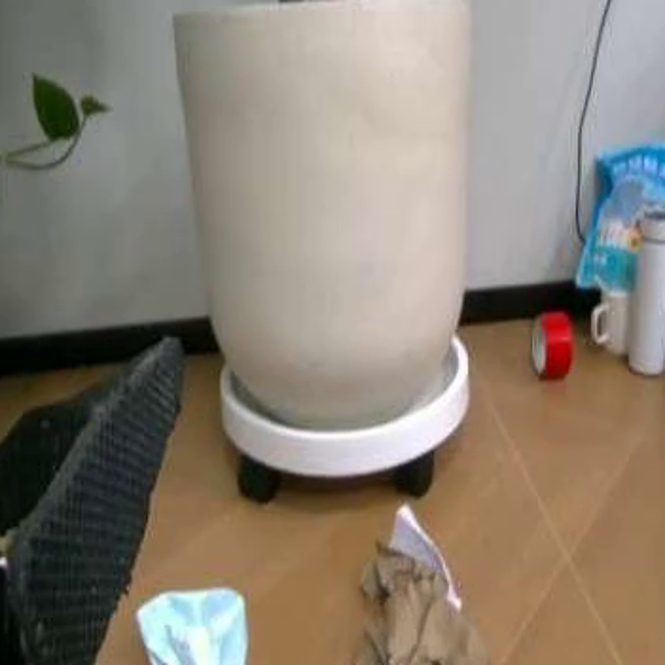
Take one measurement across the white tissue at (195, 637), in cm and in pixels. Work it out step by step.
Physical size ≈ 11.2 cm
Opposite edges: (143, 637), (247, 637)
Size in the image = 247 - 143 = 104 px
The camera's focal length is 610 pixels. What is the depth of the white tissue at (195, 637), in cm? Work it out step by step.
Depth = focal length × physical size / size in the image = 610 × 11.2 / 104 = 65.7 cm
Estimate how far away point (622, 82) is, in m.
1.283
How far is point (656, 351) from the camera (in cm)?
114.4
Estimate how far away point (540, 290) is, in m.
1.389
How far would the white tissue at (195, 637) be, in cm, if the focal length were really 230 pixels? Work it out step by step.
Depth = focal length × physical size / size in the image = 230 × 11.2 / 104 = 24.8 cm
